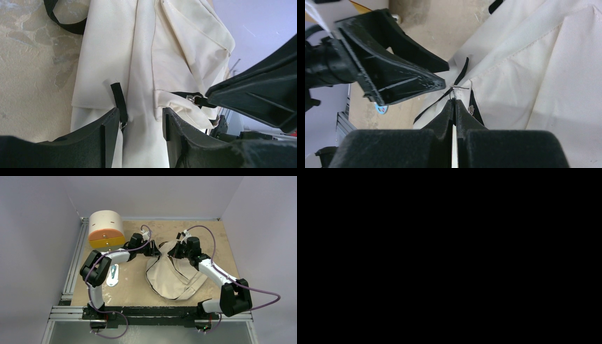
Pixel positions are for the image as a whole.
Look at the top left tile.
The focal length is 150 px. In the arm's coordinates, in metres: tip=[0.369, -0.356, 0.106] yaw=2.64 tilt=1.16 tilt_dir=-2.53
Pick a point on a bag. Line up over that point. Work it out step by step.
Bag: at (115, 52)
Going straight down, the gripper lands at: (99, 109)
Error right in the picture ≈ -0.010 m, after correcting for the viewing angle (in raw pixels, the point is right of the landing spot)
Error up in the picture ≈ 0.066 m
Picture right, in the arm's axes = (cos(yaw), sin(yaw)) = (cos(2.64), sin(2.64)) = (-0.877, 0.481)
Picture up, in the arm's axes = (-sin(yaw), cos(yaw)) = (-0.481, -0.877)
Move = error right × picture right + error up × picture up = -0.010 × (-0.877, 0.481) + 0.066 × (-0.481, -0.877) = (-0.023, -0.063) m
Goal = tip + move = (0.369, -0.356) + (-0.023, -0.063) = (0.346, -0.419) m
Distance to move = √((-0.023)² + (-0.063)²) = 0.067 m
Lined up before moving (within 0.02 m)? 0.067 ≥ 0.02, so no
